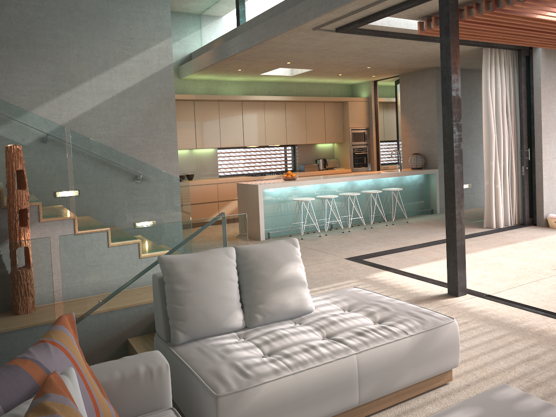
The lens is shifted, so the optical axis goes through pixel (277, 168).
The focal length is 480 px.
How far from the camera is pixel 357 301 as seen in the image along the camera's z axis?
10.8 ft

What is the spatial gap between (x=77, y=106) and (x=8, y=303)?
389 centimetres

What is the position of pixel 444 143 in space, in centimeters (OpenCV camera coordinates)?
(157, -24, 452)

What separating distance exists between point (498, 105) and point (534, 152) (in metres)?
1.00

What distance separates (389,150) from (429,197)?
3.15 m

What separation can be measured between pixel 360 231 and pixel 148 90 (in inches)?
162

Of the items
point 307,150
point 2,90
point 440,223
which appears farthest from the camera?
point 307,150

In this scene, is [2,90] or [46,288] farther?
[2,90]

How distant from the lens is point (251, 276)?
297 cm

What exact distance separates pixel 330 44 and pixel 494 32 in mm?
2215

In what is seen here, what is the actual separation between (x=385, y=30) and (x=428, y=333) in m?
4.51

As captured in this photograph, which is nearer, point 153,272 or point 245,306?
point 245,306

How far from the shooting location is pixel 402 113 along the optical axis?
1046 cm

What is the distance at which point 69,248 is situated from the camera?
3.07m

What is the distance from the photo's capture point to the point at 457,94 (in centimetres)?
445

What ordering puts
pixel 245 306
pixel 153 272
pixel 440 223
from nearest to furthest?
1. pixel 245 306
2. pixel 153 272
3. pixel 440 223

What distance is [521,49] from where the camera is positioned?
784 centimetres

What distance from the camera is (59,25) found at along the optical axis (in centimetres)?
617

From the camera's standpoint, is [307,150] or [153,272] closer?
[153,272]

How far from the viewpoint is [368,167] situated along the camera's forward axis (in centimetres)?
1144

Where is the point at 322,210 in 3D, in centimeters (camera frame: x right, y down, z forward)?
(78, 75, 848)

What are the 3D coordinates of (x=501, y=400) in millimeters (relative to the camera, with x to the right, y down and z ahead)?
(1041, 1084, 2235)

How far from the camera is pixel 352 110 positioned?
11.2 m
